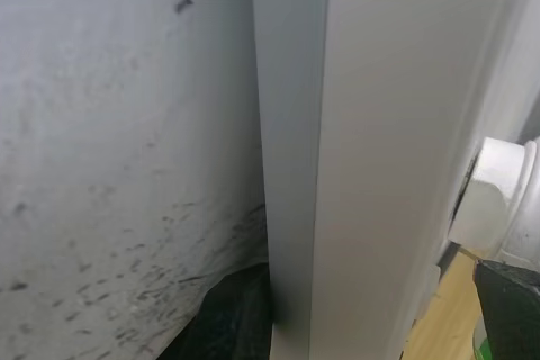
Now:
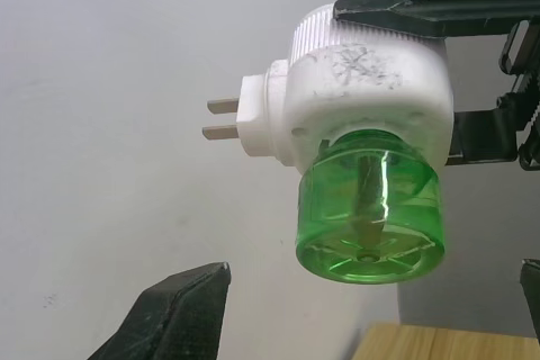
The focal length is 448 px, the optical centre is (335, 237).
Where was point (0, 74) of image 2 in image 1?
out of view
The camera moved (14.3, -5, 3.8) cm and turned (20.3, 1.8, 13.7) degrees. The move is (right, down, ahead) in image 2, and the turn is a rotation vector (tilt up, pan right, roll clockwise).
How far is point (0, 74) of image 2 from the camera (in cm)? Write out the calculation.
Same point in image 1: out of view, so can't triangulate
Depth by eye ≈ 19.2 cm
